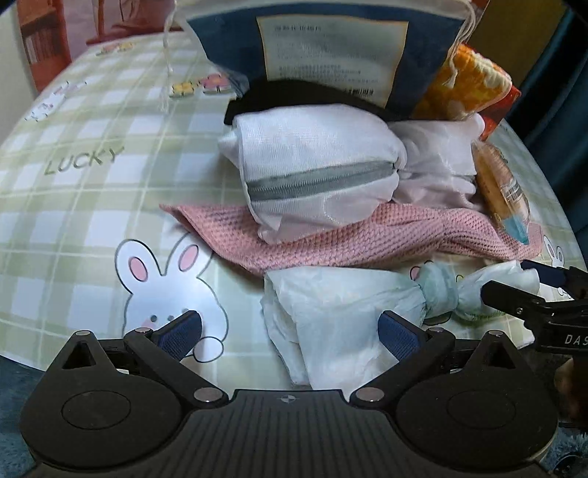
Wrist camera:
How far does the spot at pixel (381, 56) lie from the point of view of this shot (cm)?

Around 13.9 cm.

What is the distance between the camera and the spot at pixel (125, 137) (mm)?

Around 221 mm.

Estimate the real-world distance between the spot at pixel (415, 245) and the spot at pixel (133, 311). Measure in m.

Around 0.192 m.

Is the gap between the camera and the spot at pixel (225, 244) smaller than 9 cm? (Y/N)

N.

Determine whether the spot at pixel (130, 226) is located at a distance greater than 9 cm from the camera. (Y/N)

Y.

